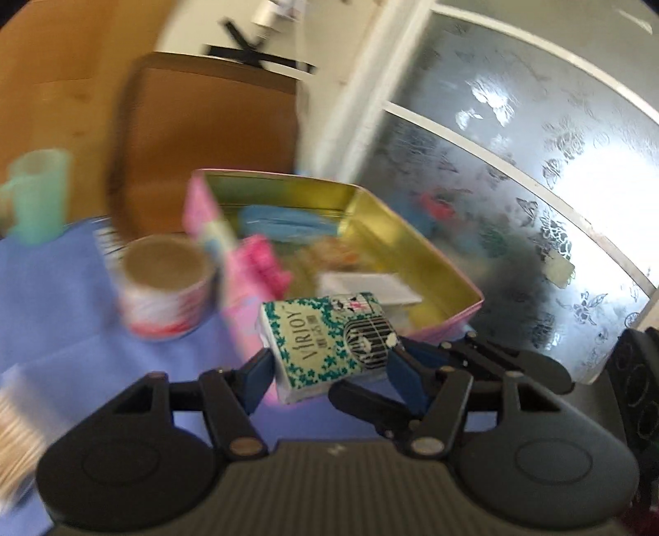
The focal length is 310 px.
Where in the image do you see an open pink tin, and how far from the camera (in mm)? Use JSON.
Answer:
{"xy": [412, 247], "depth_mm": 471}

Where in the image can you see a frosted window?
(515, 185)

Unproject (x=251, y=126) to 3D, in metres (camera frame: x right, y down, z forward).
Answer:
(-0.147, -0.262, 0.462)

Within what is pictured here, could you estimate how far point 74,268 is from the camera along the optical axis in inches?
9.27

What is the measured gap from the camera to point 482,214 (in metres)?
0.524

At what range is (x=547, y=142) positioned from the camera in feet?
1.326

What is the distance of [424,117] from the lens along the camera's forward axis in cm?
54.6

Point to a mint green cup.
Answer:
(37, 193)

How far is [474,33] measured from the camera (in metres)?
0.416

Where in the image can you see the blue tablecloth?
(61, 309)

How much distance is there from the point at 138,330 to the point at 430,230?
21.56 inches

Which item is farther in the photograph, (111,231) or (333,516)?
(111,231)

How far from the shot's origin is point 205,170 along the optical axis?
0.353 meters

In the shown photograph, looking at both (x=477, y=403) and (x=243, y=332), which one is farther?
(x=243, y=332)

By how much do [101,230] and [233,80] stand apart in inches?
11.73

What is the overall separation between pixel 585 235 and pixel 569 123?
0.200 metres

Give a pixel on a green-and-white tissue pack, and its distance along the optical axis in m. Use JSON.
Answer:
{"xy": [326, 347], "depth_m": 0.146}

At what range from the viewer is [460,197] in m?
0.544

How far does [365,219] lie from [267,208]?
195 millimetres

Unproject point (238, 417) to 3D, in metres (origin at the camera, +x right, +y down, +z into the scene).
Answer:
(-0.025, 0.034, 0.069)

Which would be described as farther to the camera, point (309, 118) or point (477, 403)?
point (309, 118)

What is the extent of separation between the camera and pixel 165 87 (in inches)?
12.44
